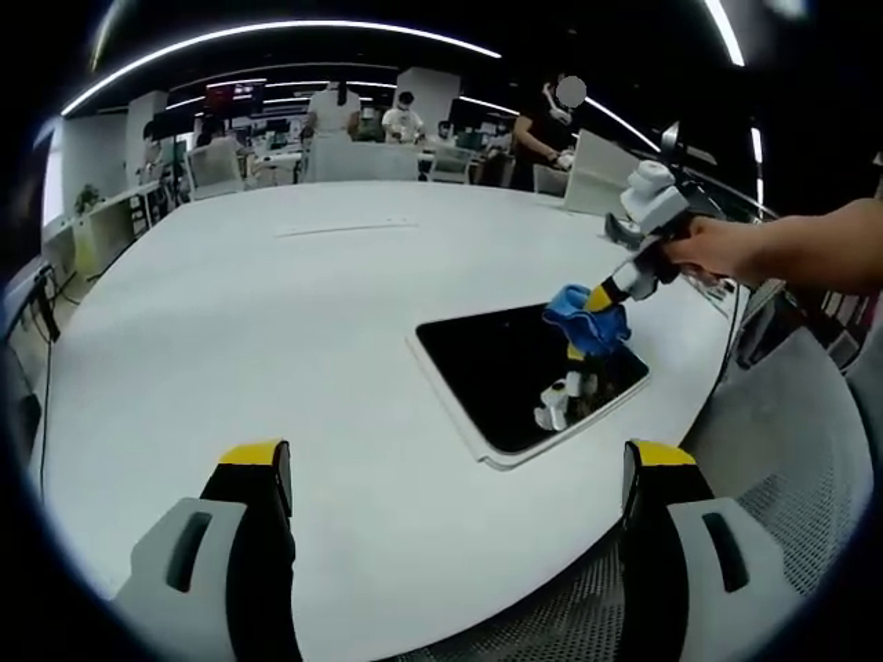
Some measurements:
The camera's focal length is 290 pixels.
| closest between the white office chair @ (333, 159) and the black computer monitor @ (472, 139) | the white office chair |
